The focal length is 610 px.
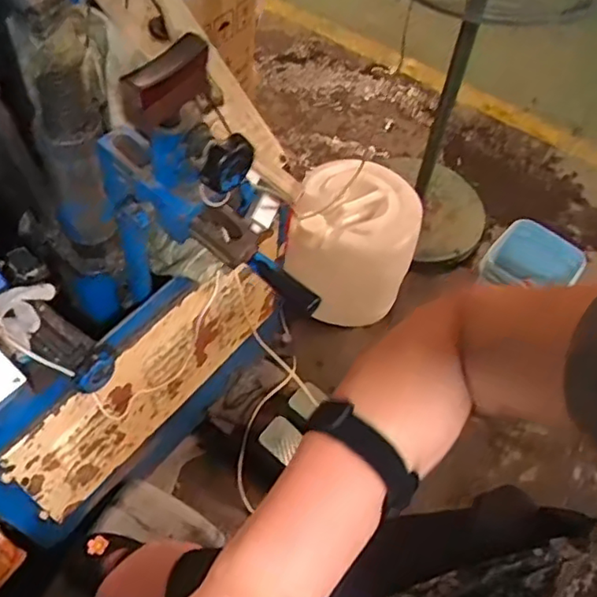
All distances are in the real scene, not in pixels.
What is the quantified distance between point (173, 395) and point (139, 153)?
596 mm

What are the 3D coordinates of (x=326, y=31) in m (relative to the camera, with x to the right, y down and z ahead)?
(0.118, -1.129, 2.569)

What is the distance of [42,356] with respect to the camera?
2.672 ft

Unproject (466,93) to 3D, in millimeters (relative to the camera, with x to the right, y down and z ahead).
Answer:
(624, -762, 2258)

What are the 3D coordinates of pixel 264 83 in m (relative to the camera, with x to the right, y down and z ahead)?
(-0.124, -0.778, 2.197)

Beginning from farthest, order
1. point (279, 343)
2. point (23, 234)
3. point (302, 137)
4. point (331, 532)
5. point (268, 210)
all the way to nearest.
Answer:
1. point (302, 137)
2. point (279, 343)
3. point (23, 234)
4. point (268, 210)
5. point (331, 532)

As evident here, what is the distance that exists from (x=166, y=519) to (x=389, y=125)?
5.463 ft

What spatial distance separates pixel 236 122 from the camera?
988 millimetres

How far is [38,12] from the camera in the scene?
0.550 metres

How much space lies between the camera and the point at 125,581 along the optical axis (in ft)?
1.912

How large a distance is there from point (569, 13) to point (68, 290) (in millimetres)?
984

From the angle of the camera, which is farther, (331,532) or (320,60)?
(320,60)

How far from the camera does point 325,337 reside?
1.595m

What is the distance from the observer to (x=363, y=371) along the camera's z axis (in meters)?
0.405

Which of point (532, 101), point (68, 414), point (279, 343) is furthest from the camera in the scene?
point (532, 101)

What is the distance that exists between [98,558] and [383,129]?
69.08 inches

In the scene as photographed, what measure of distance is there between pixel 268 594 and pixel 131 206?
0.416m

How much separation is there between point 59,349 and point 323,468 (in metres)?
0.574

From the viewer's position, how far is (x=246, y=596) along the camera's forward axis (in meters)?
0.313

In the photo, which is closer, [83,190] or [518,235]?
[83,190]

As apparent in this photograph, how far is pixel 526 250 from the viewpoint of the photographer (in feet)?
5.455

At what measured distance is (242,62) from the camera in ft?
4.391

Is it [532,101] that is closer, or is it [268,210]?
[268,210]
